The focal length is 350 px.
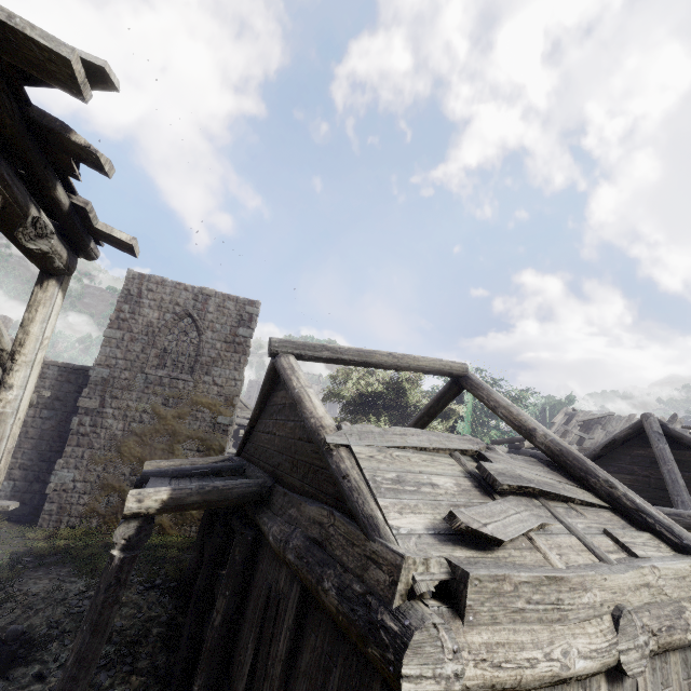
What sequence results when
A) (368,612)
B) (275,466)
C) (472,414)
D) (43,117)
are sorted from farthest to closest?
(472,414) → (275,466) → (43,117) → (368,612)

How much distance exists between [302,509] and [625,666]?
370cm

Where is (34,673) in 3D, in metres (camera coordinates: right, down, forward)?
(-6.31, 6.64, 7.00)

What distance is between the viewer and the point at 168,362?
20578 millimetres

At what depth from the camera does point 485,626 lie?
2.86 meters

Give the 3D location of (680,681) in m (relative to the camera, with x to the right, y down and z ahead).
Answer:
(3.72, 3.74, 3.84)

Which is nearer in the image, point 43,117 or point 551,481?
point 43,117

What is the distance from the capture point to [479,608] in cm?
288

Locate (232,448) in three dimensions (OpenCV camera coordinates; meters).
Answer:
(-8.82, 8.06, 27.02)

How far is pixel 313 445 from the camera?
5129mm

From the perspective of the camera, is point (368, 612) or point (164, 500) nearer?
point (368, 612)

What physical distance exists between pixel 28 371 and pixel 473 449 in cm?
706

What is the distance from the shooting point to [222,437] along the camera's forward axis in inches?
604

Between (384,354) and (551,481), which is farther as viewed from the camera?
(384,354)

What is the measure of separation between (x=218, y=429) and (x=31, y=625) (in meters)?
8.04

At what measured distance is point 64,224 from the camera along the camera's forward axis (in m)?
5.25

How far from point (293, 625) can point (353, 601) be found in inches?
55.7

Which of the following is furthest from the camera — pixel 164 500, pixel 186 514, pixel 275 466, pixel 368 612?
pixel 186 514

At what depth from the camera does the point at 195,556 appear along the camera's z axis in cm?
977

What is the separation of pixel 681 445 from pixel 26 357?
18.1 metres

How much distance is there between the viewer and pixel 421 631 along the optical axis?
8.34 ft

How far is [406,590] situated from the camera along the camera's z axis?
2867mm

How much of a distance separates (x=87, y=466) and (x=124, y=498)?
1901mm
